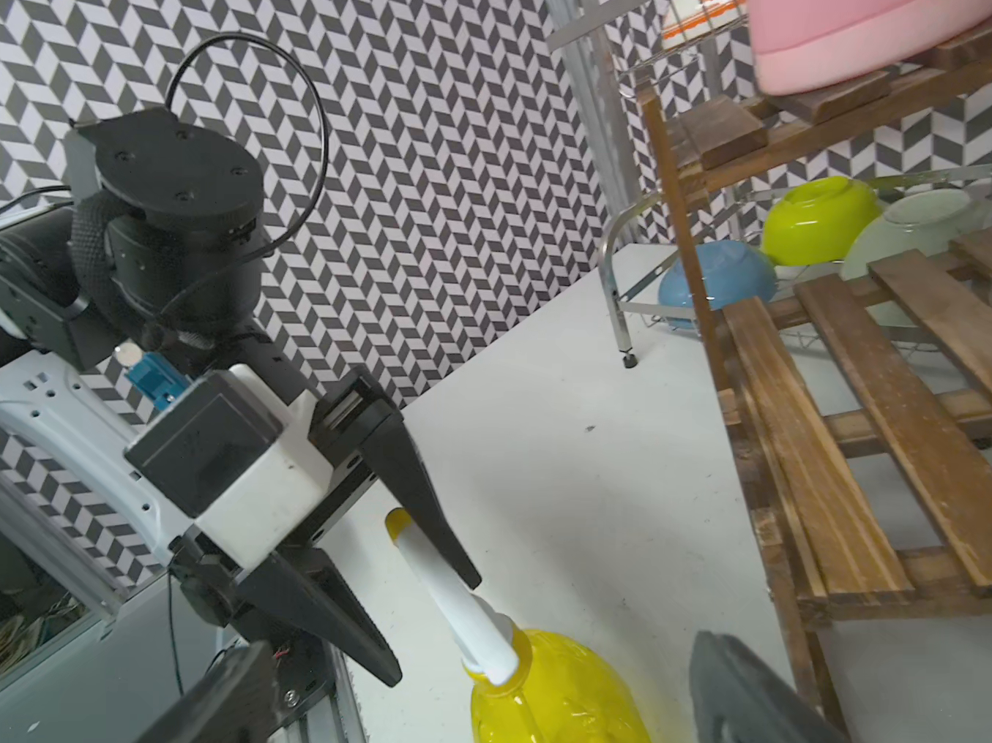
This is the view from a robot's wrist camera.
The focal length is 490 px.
Image vertical correction to aim the jaws at the translucent yellow bottle near (559,730): down
lateral correction for the translucent yellow bottle near (559,730) (millimetres; count right as positive): +54
end effector to the translucent yellow bottle near (559,730) axial (millimetres): 75
